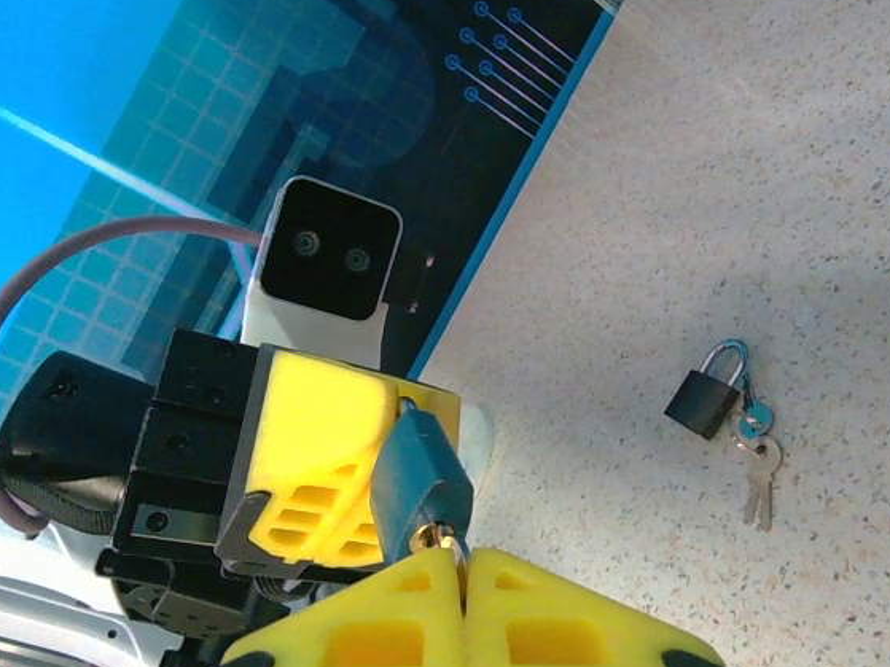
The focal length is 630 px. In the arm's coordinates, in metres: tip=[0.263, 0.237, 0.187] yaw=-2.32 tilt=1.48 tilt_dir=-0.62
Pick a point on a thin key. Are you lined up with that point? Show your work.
Thin key: at (441, 535)
Where the gripper would land if it went straight down: below the picture
Gap right in the picture ≈ 0.001 m
Gap up in the picture ≈ 0.005 m
Picture right, in the arm's axes = (cos(yaw), sin(yaw)) = (cos(-2.32), sin(-2.32)) = (-0.681, -0.732)
Picture up, in the arm's axes = (-sin(yaw), cos(yaw)) = (0.732, -0.681)
Move = gap right × picture right + gap up × picture up = 0.001 × (-0.681, -0.732) + 0.005 × (0.732, -0.681) = (0.003, -0.004) m
Goal = tip + move = (0.263, 0.237) + (0.003, -0.004) = (0.266, 0.233) m
Distance to move = √(0.003² + (-0.004)²) = 0.005 m
Lined up (within 0.02 m)? 0.005 < 0.02, so yes
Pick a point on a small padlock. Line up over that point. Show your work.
Small padlock: at (701, 403)
Where the gripper would land if it went straight down: below the picture
Gap right in the picture ≈ -0.025 m
Gap up in the picture ≈ 0.178 m
Picture right, in the arm's axes = (cos(yaw), sin(yaw)) = (cos(-2.32), sin(-2.32)) = (-0.681, -0.732)
Picture up, in the arm's axes = (-sin(yaw), cos(yaw)) = (0.732, -0.681)
Move = gap right × picture right + gap up × picture up = -0.025 × (-0.681, -0.732) + 0.178 × (0.732, -0.681) = (0.147, -0.103) m
Goal = tip + move = (0.263, 0.237) + (0.147, -0.103) = (0.410, 0.134) m
Distance to move = √(0.147² + (-0.103)²) = 0.179 m
Lined up before the move (within 0.02 m)? 0.179 ≥ 0.02, so no
